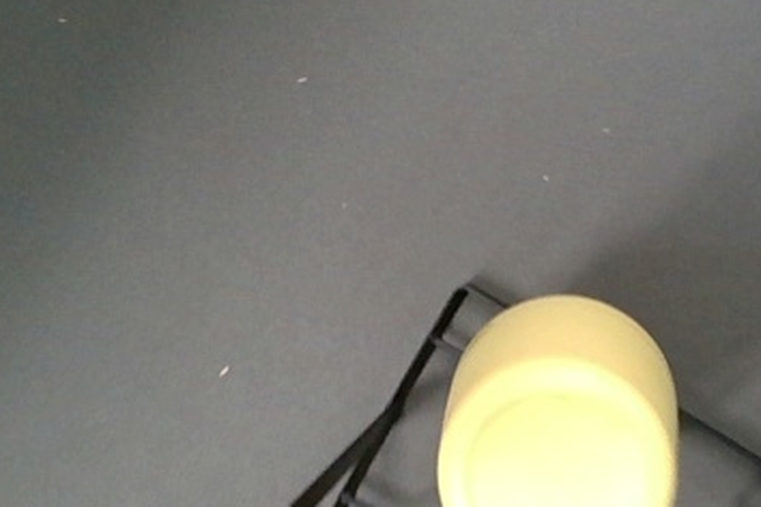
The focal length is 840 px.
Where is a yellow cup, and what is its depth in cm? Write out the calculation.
Position in the image: (557, 445)
Opposite edges: (439, 446), (678, 446)
Apparent span = 678 - 439 = 239 px
Actual span ≈ 5.7 cm
Depth = focal length * actual span / apparent span = 840 * 5.7 / 239 = 20.0 cm
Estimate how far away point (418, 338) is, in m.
0.35
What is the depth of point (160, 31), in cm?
35.3
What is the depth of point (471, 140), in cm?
34.3
